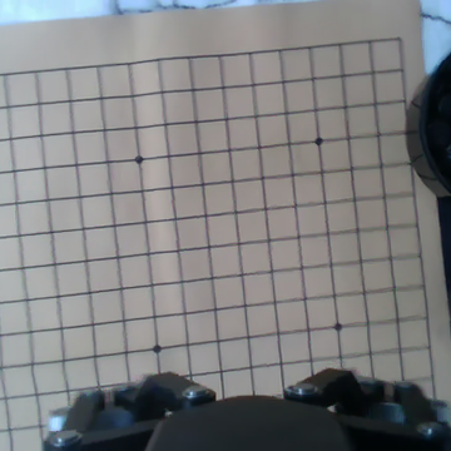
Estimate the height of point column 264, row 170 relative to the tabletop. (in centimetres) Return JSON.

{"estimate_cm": 0}

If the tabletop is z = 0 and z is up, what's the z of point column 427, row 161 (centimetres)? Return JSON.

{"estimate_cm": 4}

